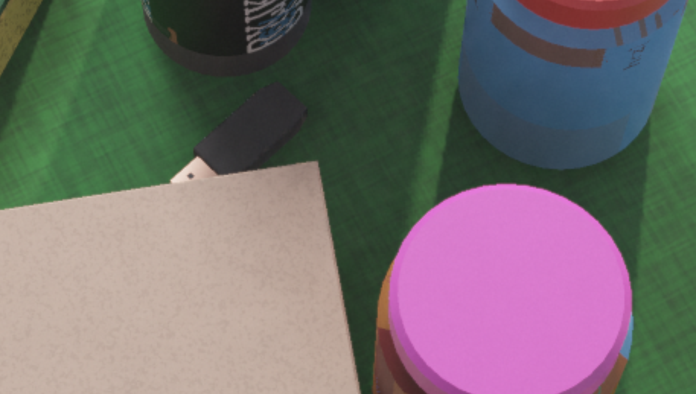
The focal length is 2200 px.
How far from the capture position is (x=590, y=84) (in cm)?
61.9

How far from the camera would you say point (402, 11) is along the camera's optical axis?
2.302ft

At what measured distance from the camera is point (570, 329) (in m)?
0.539

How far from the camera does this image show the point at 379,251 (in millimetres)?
670

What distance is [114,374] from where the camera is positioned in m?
0.597

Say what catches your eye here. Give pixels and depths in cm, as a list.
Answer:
- jar (497, 355): 53.7 cm
- plug (247, 136): 67.5 cm

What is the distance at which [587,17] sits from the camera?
586 millimetres

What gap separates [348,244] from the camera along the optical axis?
671 millimetres

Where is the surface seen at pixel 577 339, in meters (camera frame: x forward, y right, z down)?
(0.538, 0.056, 0.035)

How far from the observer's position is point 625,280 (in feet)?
1.789

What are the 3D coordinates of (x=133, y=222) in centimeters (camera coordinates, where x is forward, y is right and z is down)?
(61.4, -6.0, 0.7)
